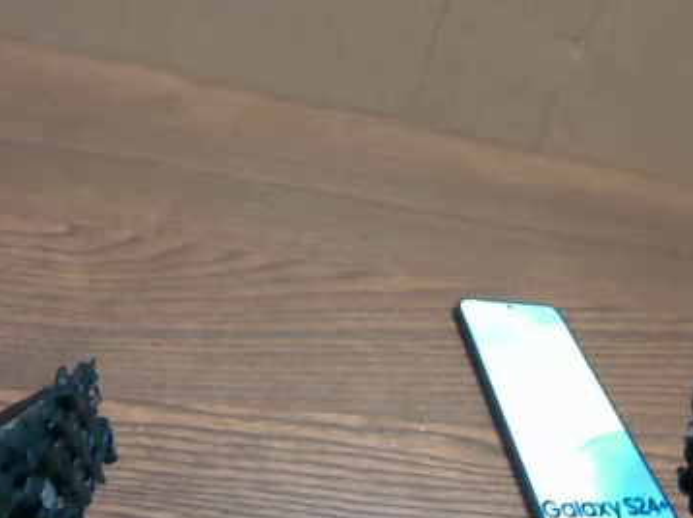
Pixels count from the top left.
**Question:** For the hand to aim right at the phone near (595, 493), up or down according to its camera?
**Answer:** Down.

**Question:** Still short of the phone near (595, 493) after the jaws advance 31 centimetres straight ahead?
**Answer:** Nope.

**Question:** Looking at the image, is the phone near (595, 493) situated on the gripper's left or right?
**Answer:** Right.

